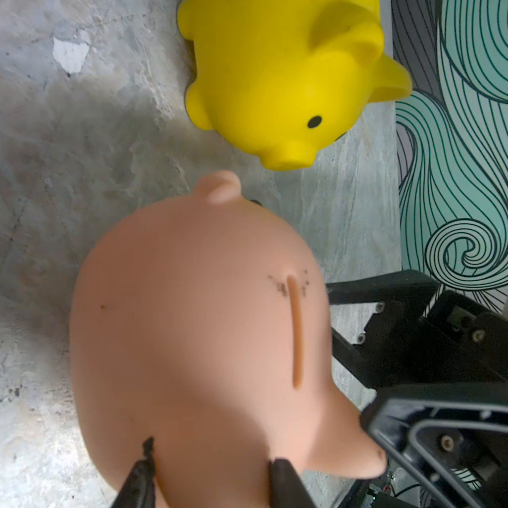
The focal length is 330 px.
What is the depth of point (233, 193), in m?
0.113
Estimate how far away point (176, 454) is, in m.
0.093
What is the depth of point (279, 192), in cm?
29.1
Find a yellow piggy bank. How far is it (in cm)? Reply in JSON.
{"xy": [294, 66], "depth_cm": 17.0}
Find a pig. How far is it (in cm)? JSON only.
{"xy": [248, 390], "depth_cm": 9.5}
